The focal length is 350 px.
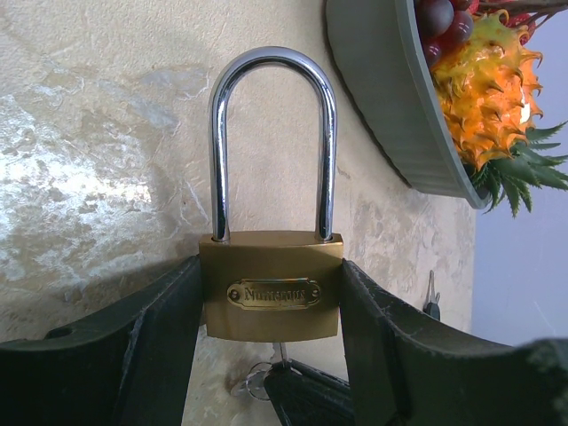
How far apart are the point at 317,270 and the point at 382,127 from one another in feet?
0.492

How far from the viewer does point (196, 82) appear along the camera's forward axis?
15.0 centimetres

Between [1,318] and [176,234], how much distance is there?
62 millimetres

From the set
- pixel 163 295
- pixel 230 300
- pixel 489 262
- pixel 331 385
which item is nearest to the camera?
pixel 163 295

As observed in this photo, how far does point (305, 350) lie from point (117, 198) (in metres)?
0.146

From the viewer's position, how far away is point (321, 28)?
0.219m

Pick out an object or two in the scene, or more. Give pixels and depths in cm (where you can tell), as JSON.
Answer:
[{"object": "shackle", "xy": [272, 54], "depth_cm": 11.3}, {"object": "brass padlock", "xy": [271, 286], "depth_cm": 13.7}, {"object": "fruit tray", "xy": [382, 115], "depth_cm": 23.7}, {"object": "ring", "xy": [251, 383]}]

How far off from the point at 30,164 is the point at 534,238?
24.99 inches

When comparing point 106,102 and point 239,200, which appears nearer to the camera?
point 106,102

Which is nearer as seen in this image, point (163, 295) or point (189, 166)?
point (163, 295)

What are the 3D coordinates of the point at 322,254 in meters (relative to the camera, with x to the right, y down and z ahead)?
(0.013, 0.015, 0.136)

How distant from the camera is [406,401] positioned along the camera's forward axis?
0.071 meters

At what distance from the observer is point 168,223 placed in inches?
5.56

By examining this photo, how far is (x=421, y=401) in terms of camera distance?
64 mm

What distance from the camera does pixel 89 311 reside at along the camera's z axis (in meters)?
0.119

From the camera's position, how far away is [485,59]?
21.5 cm

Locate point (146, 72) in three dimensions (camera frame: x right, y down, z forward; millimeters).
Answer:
(-55, -55, 133)

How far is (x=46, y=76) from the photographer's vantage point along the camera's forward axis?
10.8 cm
